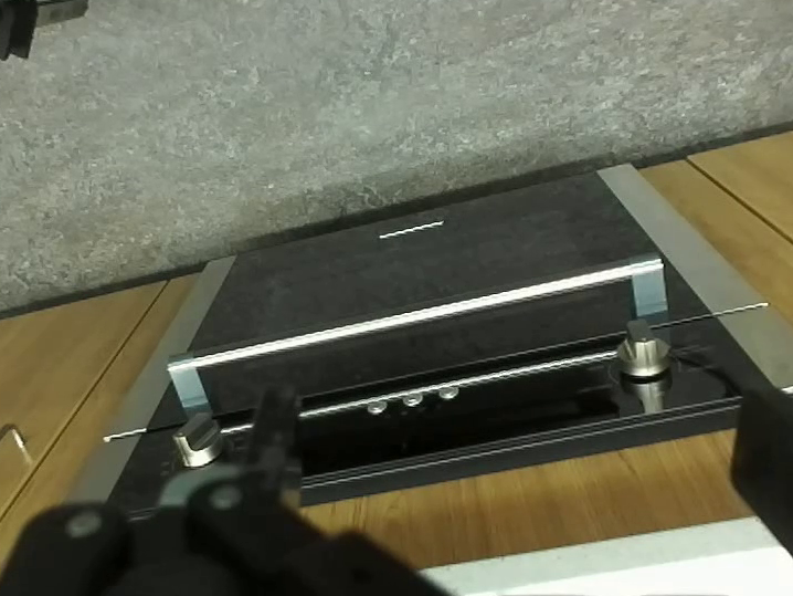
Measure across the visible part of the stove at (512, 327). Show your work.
Actual size ≈ 59.3 cm
Endpoints: (125, 399), (747, 284)
Size in the image = √((747 − 125)² + (399 − 284)²) = 633 px
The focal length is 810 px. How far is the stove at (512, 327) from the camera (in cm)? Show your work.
Depth = focal length × actual size ÷ size in the image = 810 × 59.3 ÷ 633 = 75.9 cm
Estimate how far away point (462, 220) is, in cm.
101.2
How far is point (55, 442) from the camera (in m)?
0.851
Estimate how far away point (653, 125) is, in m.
1.173
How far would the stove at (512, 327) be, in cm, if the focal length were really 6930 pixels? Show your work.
Depth = focal length × actual size ÷ size in the image = 6930 × 59.3 ÷ 633 = 649.2 cm
